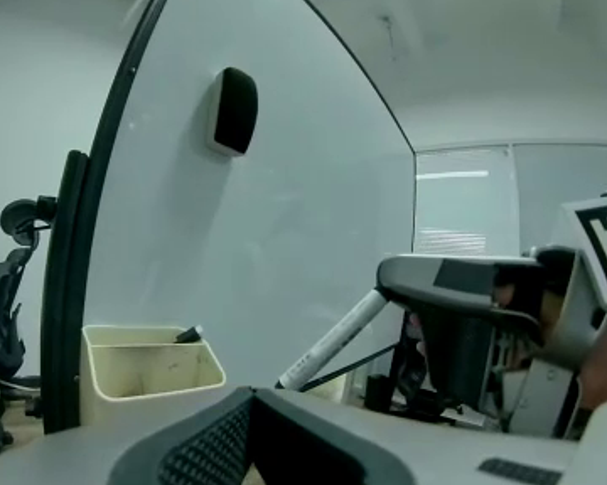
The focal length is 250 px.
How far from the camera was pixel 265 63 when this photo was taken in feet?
1.27

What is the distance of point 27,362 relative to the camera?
97.8 cm

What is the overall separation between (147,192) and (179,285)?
0.11 metres

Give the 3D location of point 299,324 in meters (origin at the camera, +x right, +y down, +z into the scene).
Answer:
(-0.005, 0.153, 0.465)

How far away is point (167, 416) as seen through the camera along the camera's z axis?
0.07 meters

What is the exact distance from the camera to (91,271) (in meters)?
0.19

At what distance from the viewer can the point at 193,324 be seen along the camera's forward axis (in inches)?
11.15

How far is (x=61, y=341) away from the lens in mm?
157

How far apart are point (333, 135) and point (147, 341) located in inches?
20.89

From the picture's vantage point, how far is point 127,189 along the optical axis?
22.0 cm

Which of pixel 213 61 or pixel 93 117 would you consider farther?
pixel 93 117

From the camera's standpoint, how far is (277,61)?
410 mm

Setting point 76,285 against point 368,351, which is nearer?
point 76,285

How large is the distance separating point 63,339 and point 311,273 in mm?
407

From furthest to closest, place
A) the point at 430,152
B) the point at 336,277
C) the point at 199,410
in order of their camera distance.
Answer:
the point at 430,152 → the point at 336,277 → the point at 199,410

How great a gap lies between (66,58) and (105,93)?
426 millimetres

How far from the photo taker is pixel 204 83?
29.3cm

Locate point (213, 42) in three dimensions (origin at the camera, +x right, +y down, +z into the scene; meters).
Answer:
(-0.113, -0.289, 0.300)

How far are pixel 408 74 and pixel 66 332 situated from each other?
3535 mm

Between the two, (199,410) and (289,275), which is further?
(289,275)

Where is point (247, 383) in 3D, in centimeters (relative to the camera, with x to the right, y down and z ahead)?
(-8.2, 22.2, 35.8)

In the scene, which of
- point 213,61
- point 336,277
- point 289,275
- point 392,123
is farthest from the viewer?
point 392,123

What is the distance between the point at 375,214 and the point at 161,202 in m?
0.63
